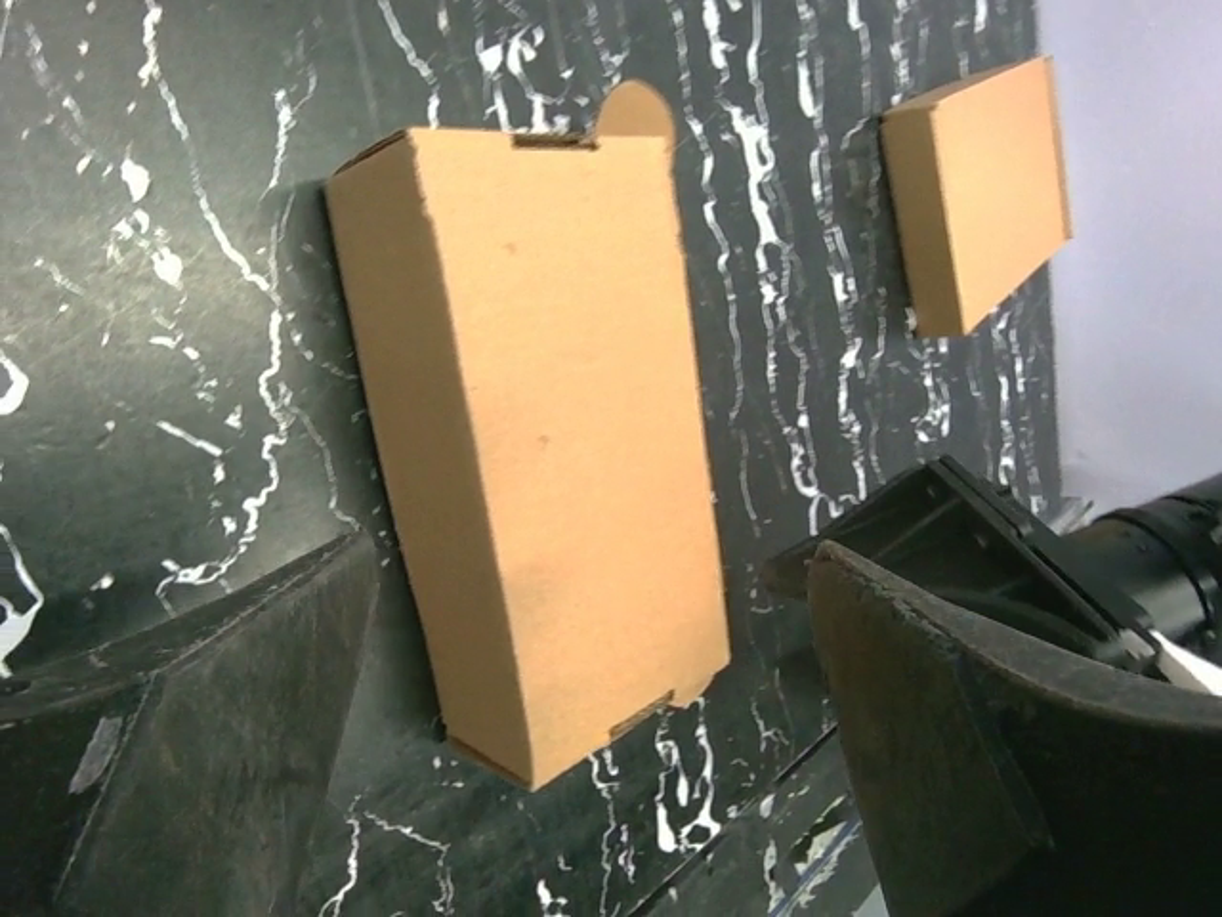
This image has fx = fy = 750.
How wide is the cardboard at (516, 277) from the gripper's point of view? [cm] 10
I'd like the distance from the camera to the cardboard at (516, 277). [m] 0.20
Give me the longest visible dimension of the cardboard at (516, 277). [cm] 18
